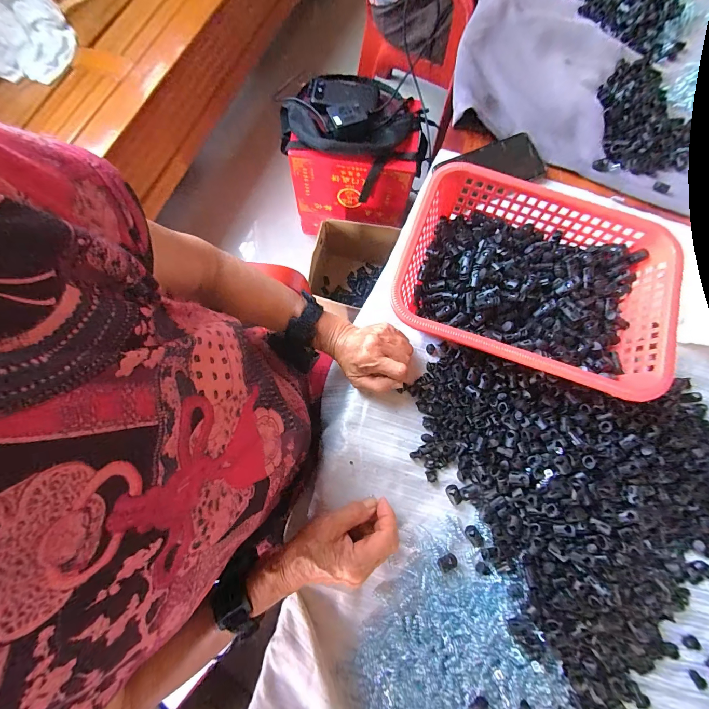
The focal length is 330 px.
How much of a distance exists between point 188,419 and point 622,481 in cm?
42.4

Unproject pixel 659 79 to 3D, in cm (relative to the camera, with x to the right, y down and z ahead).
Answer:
(48.4, -43.7, 51.8)

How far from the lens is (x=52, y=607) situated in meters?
0.15

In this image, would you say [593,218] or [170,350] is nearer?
[170,350]

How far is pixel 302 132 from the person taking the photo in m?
0.70

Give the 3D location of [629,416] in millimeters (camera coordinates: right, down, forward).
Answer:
(311, 70, 369)

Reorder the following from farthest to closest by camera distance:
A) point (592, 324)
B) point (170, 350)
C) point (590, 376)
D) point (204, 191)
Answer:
1. point (204, 191)
2. point (592, 324)
3. point (590, 376)
4. point (170, 350)

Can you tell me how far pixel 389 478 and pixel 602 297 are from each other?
13.20 inches

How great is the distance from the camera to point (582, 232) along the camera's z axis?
406mm

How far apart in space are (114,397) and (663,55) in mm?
895

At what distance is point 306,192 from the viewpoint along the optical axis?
2.692 ft

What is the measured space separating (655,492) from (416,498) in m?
0.26

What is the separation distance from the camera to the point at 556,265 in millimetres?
397

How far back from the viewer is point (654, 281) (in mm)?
379

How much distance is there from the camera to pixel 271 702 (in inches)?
13.09

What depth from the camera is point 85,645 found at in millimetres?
169

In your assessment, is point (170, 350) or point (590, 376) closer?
point (170, 350)

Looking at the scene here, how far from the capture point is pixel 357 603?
35.1 cm

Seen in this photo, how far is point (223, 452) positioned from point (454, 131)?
54.4cm

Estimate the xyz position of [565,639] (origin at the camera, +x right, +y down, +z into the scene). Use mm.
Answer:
(200, 271, 310)

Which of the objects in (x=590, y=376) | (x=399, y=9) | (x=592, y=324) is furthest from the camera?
(x=399, y=9)

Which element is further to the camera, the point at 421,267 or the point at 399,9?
the point at 399,9

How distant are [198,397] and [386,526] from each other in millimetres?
219
